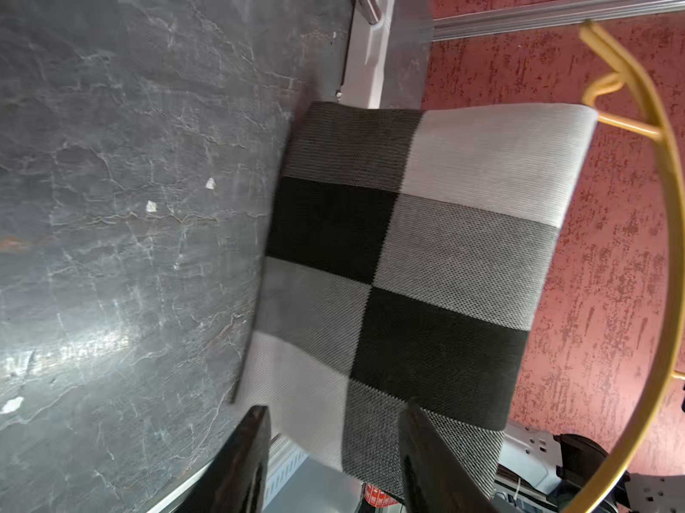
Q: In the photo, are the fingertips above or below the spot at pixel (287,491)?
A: Above.
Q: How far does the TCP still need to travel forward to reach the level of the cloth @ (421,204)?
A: About 15.6cm.
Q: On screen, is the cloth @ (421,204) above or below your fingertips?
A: Above.
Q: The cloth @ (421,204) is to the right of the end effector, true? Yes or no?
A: Yes.
